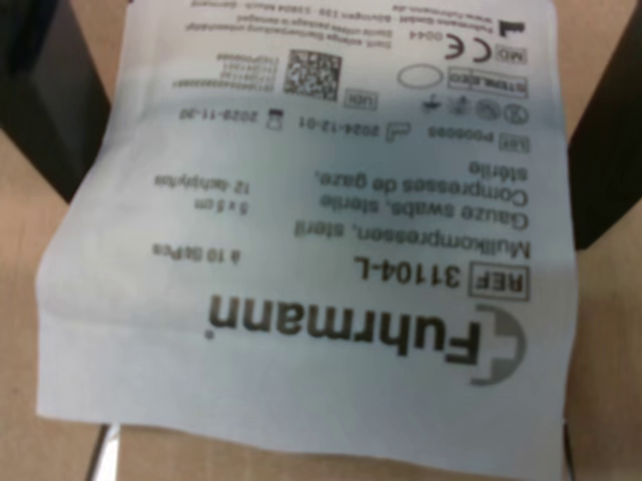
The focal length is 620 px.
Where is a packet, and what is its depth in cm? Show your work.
Pixel: (312, 230)
Opposite edges: (76, 195), (572, 243)
Apparent span = √((572 − 76)² + (243 − 195)²) = 498 px
Physical span ≈ 6.6 cm
Distance = focal length × physical span / apparent span = 620 × 6.6 / 498 = 8.2 cm
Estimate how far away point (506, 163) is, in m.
0.085
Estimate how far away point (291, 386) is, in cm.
7.8
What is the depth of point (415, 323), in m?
0.077
